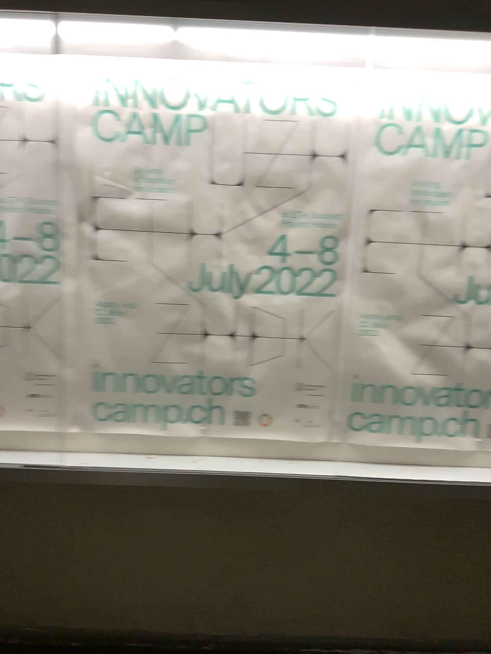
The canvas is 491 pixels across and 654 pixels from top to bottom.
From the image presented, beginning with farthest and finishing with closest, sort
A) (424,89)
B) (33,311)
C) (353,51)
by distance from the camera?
(33,311), (424,89), (353,51)

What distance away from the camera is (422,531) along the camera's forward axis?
2.00 m

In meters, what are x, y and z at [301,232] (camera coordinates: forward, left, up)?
(1.80, -0.19, 0.29)

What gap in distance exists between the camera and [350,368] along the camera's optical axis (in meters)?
1.86

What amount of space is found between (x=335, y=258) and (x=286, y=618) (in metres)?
1.36

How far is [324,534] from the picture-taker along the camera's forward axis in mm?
2006

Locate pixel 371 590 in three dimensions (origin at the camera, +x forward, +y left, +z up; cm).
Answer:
(204, -47, -101)

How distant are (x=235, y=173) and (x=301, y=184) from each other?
0.71ft

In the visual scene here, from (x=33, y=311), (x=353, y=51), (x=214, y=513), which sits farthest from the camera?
(x=214, y=513)

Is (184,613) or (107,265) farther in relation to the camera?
(184,613)

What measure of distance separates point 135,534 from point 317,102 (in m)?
1.63

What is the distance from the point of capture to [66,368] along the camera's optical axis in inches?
73.7

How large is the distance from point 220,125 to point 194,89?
13 centimetres

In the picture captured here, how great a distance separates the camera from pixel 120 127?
1741mm

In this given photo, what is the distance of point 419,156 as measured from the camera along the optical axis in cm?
175

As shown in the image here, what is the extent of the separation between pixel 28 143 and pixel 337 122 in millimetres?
988

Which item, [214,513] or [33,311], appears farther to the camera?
[214,513]

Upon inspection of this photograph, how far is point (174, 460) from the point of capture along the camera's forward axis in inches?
74.6

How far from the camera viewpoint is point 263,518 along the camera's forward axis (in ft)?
6.55

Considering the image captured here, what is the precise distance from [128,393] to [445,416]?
1101 millimetres

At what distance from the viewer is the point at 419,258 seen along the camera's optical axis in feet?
5.91

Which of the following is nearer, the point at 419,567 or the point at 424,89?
the point at 424,89

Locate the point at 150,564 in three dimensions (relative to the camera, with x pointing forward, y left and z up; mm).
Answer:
(2031, 348, -911)
